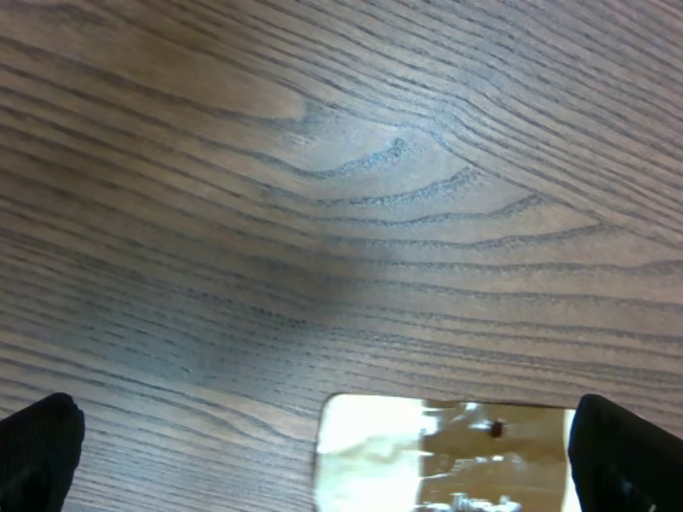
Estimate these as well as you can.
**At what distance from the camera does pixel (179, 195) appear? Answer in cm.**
17.0 cm

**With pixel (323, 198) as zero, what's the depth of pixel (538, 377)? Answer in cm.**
3.7 cm

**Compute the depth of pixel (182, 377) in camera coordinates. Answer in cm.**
18.8 cm

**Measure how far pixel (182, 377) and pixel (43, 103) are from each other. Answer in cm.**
11.5 cm

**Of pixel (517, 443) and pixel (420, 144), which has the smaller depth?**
Pixel (420, 144)

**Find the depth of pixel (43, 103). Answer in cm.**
15.5 cm

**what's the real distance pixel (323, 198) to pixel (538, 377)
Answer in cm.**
13.0 cm

